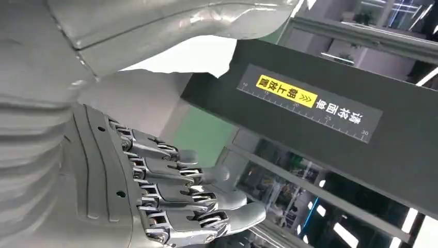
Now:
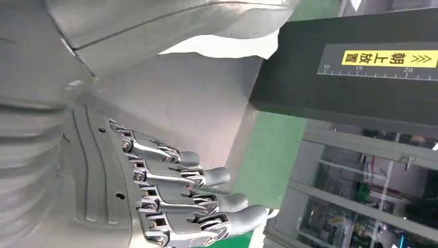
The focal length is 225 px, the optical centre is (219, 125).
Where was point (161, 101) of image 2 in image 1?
[91, 107]
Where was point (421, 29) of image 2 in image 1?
[312, 73]
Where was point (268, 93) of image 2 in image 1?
[197, 95]
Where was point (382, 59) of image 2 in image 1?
[283, 90]
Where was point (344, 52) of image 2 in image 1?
[260, 76]
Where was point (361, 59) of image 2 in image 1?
[270, 86]
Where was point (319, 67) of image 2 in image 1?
[239, 84]
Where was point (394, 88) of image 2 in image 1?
[283, 116]
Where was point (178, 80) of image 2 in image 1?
[109, 89]
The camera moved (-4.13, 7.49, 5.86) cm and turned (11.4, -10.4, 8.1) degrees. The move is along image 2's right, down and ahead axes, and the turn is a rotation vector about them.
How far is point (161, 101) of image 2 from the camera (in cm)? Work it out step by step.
In image 1: (91, 107)
Lens distortion: small
Without the rotation = (91, 107) rotated by (-11.4, 10.4, -8.1) degrees = (141, 166)
Shift in y = 166 - 101 = 65 px
Pixels from centre = 166 - 125 = 41 px
Depth = (focal length * move down - pixels from centre * move ahead) / shift = (225 * 7.49 - 41 * 5.86) / 65 = (1685.25 - 240.26) / 65 = 1444.99 / 65 = 22.2 cm
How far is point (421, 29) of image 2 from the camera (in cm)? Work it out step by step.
In image 1: (312, 73)
Lens distortion: small
Without the rotation = (312, 73) rotated by (-11.4, 10.4, -8.1) degrees = (354, 100)
Shift in y = 100 - 29 = 71 px
Pixels from centre = 100 - 125 = -25 px
Depth = (focal length * move down - pixels from centre * move ahead) / shift = (225 * 7.49 - (-25) * 5.86) / 71 = (1685.25 - (-146.5)) / 71 = 1831.75 / 71 = 25.8 cm
